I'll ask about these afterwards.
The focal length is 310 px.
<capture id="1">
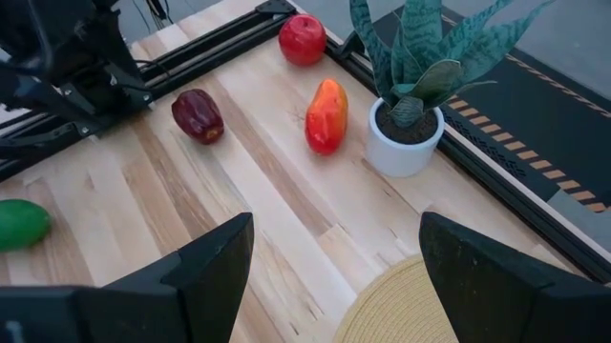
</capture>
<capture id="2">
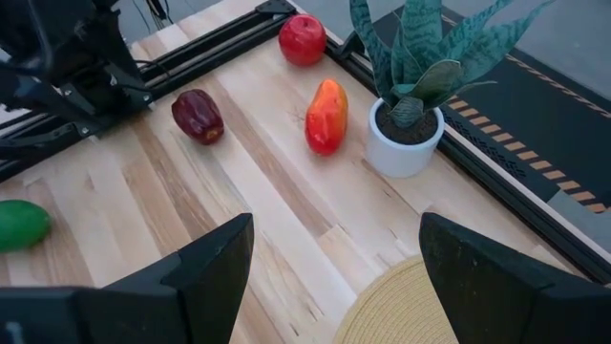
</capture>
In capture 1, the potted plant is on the right.
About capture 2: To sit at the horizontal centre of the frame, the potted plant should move left.
